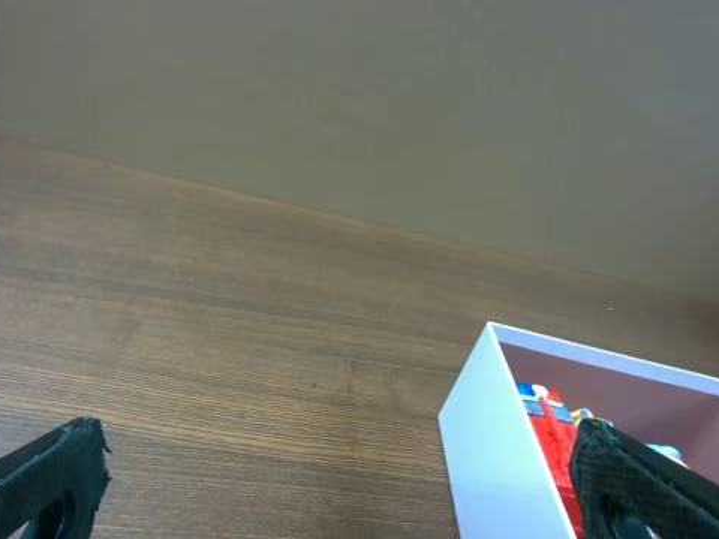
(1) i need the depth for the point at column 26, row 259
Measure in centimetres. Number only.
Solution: 38.0
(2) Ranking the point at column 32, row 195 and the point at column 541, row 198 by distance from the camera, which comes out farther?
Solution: point at column 541, row 198
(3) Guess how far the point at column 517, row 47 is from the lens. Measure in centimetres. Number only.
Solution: 53.7
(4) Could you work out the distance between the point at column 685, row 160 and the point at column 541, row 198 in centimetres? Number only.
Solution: 18.1
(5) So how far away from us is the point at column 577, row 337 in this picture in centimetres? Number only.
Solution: 53.2
